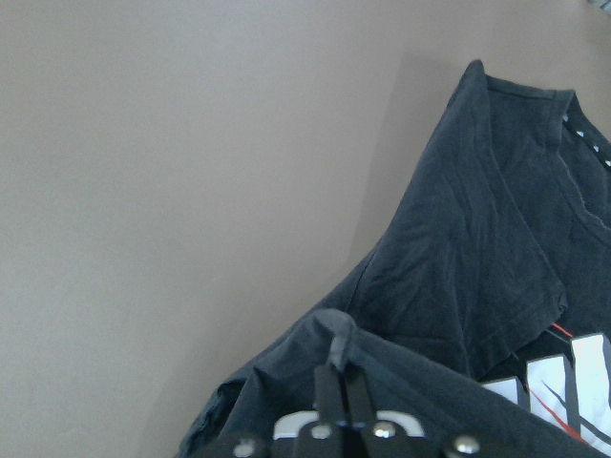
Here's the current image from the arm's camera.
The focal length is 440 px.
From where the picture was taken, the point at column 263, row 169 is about 35.4 centimeters away.
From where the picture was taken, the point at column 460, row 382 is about 17.1 centimeters away.
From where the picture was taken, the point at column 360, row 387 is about 13.7 centimeters away.
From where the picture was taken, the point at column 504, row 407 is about 16.9 centimeters away.
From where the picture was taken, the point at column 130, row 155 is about 32.7 centimeters away.
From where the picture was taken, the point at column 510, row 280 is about 34.3 centimeters away.
